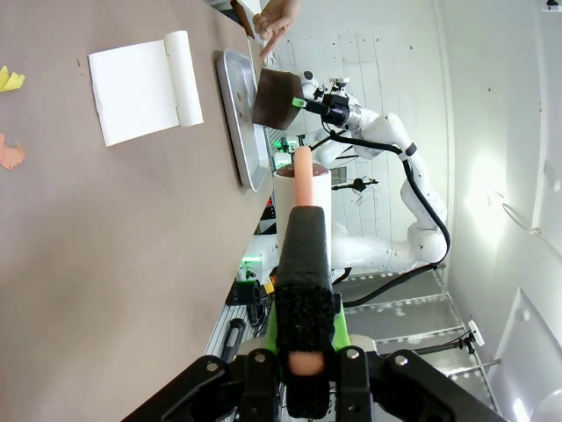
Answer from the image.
Checking: how far is the spot at (291, 312) from my camera right now? I need it in millimetres. Format: JSON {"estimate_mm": 101}
depth of the spot at (176, 195)
I need it in millimetres. Format: JSON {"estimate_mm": 445}
Say whether the spot at (99, 367) is located less than 340 millimeters from the camera that shot this. Format: JSON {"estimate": true}
For the log: distance between the spot at (77, 236) and the spot at (99, 367)? I need it in millimetres. Format: JSON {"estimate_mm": 123}
Is the spot at (133, 167) or the spot at (489, 45) the nearer one? Format: JSON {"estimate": "spot at (133, 167)"}
